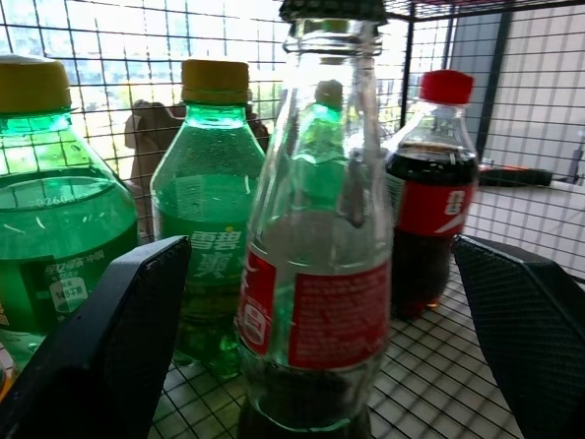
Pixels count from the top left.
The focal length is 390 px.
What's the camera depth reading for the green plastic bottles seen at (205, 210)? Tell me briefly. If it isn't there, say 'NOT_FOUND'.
Roughly 16.9 cm.

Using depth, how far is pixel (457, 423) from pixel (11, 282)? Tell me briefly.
About 20.4 cm apart.

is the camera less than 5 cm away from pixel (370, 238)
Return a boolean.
false

